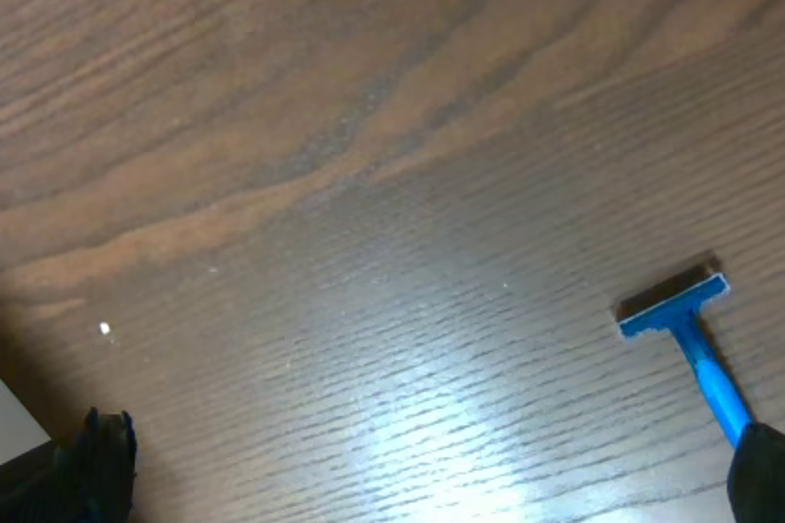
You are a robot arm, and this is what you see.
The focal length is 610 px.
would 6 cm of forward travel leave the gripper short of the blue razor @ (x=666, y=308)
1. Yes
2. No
1
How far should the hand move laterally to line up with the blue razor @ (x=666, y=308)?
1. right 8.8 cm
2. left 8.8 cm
1
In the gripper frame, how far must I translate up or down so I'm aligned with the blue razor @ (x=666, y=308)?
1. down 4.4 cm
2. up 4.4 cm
1
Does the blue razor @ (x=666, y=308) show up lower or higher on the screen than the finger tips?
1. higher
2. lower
1
